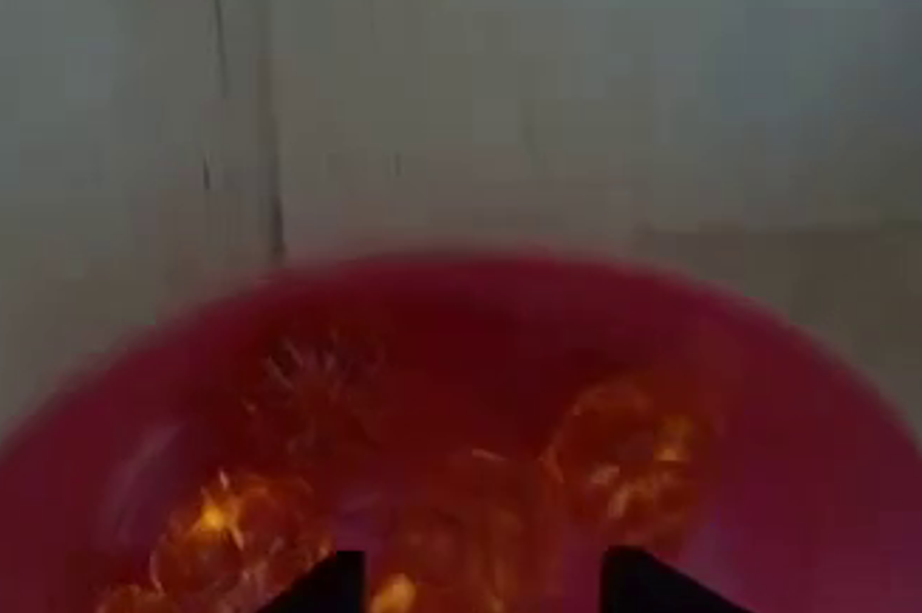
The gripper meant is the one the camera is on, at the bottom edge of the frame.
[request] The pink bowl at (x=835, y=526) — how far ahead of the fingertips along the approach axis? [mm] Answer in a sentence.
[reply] In the gripper's forward direction, the gap from the tips to the pink bowl at (x=835, y=526) measures 19 millimeters.
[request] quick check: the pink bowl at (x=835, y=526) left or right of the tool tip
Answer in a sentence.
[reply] In the photo, the pink bowl at (x=835, y=526) is found to the right of the gripper.
